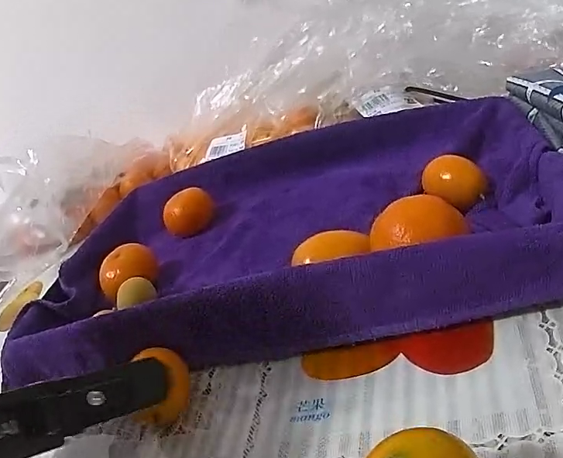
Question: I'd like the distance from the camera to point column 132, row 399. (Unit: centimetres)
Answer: 16.8cm.

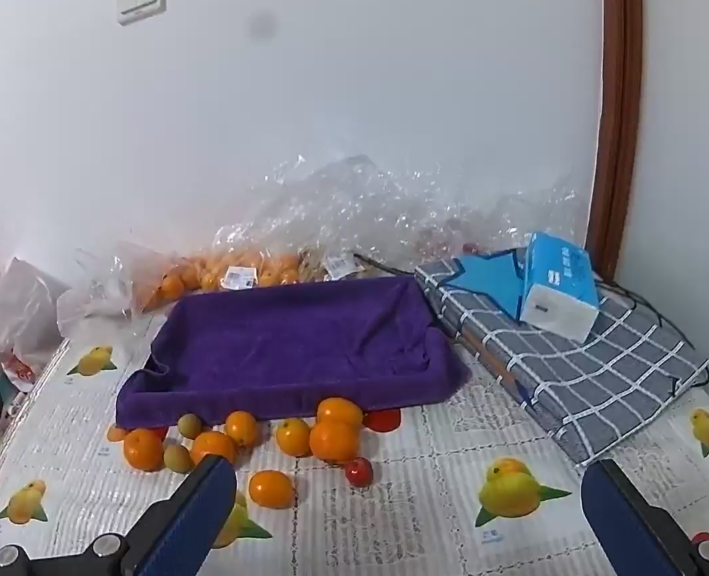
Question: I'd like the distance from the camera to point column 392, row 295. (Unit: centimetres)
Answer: 53.1cm.

